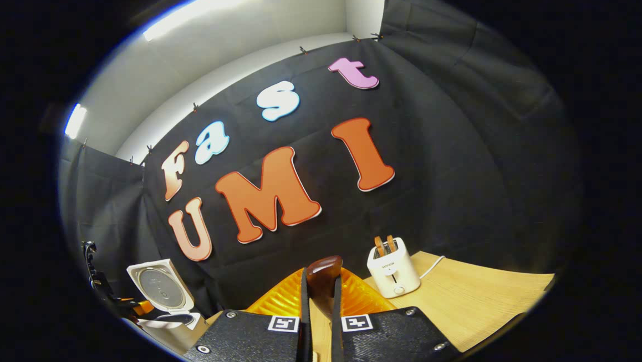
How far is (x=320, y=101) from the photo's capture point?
0.71 meters

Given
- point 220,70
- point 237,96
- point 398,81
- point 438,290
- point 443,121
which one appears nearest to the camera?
point 438,290

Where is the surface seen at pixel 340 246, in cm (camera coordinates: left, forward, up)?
(-7.5, 62.1, -28.0)

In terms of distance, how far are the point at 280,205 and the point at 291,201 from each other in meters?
0.04

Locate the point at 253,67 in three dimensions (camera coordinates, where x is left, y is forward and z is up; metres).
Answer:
(0.472, 0.940, 0.918)

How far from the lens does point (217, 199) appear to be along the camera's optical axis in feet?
2.21

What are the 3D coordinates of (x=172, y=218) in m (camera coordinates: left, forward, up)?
(0.829, 0.710, -0.224)

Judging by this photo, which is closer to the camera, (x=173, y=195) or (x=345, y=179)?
(x=345, y=179)

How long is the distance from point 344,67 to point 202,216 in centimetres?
108.9

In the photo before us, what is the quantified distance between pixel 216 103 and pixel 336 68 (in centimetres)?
72.3

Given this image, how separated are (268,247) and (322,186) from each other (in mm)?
347

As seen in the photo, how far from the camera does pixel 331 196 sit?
25.20 inches

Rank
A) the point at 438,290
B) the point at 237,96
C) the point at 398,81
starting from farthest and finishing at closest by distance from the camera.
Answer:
the point at 237,96
the point at 398,81
the point at 438,290

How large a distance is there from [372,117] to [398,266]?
24.83 inches

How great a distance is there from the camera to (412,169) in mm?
642

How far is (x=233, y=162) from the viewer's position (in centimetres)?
70.1

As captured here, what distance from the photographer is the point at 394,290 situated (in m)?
0.38

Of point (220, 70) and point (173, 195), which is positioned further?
point (220, 70)

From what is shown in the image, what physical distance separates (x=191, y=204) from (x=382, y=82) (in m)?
1.15

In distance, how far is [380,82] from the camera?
2.328 feet

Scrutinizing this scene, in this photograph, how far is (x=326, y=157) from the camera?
26.03 inches

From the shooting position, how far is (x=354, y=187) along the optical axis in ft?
2.11

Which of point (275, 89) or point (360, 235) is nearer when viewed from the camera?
point (360, 235)
